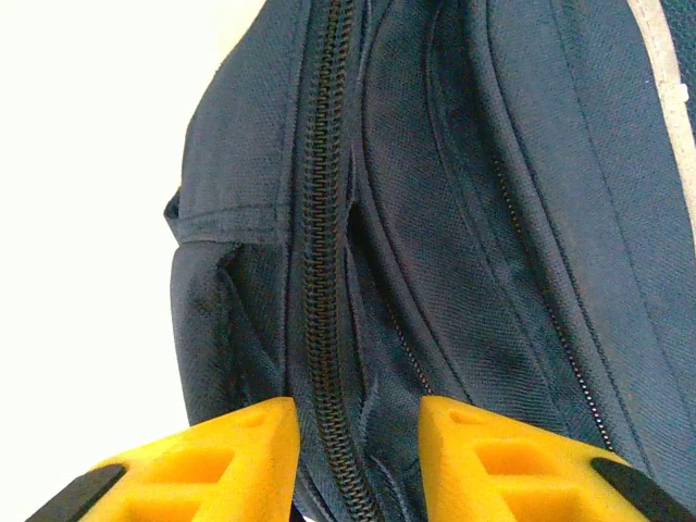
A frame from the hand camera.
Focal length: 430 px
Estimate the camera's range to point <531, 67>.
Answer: Around 108 mm
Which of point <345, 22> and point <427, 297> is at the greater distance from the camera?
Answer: Point <427, 297>
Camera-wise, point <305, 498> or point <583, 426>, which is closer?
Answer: Point <305, 498>
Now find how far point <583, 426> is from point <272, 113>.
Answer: Around 135 mm
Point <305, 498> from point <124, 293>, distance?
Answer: Around 101 mm
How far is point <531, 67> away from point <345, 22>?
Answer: Around 52 mm
